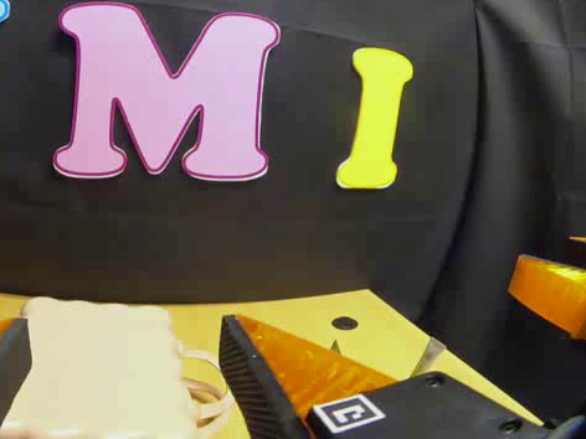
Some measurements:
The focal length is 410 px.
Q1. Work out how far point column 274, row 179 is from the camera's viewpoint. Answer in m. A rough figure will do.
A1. 0.70 m

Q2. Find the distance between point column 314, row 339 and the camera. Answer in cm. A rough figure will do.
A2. 74 cm

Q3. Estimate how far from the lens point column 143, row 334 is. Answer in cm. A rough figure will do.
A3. 44 cm

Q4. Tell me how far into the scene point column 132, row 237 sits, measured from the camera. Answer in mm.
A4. 652 mm

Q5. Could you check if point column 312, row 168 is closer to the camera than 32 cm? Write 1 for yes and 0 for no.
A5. 0

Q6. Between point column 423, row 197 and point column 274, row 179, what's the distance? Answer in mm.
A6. 388 mm

